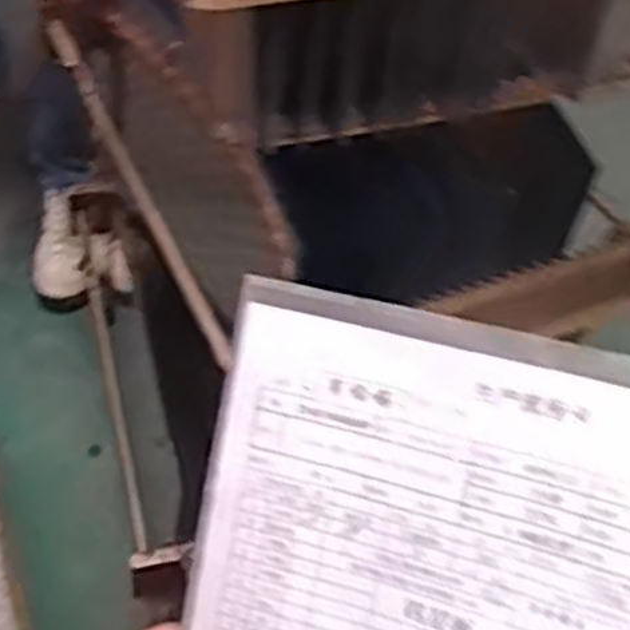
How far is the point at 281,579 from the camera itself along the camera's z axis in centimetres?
36.6

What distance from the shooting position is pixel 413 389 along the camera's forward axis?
350 mm

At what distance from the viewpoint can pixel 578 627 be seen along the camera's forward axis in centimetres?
33.8

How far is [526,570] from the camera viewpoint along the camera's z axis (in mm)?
344

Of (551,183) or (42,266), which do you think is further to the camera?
(42,266)

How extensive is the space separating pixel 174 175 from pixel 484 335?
123.5 cm

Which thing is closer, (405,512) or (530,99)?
(405,512)

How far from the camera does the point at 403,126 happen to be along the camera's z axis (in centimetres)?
71.3

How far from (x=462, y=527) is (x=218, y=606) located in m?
0.097

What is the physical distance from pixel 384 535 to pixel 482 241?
15.24 inches

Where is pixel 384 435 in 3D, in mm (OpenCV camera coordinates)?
(24, 43, 353)

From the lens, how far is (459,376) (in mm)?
345

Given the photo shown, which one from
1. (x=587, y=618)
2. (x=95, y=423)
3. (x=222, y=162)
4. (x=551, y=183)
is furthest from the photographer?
(x=222, y=162)

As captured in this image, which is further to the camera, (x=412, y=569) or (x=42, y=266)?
(x=42, y=266)

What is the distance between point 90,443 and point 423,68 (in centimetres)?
70.7

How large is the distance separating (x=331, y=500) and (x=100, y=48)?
30.63 inches

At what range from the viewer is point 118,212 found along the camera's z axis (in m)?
1.219

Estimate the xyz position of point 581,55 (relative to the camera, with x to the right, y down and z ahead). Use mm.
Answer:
(194, -191, 720)

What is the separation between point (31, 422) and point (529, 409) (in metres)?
0.969

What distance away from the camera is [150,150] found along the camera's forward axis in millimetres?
1490

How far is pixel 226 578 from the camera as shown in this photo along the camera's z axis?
369 millimetres

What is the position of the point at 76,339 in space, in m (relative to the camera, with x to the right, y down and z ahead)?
(-0.338, 0.035, 1.355)

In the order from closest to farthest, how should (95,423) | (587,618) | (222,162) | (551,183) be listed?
(587,618)
(551,183)
(95,423)
(222,162)
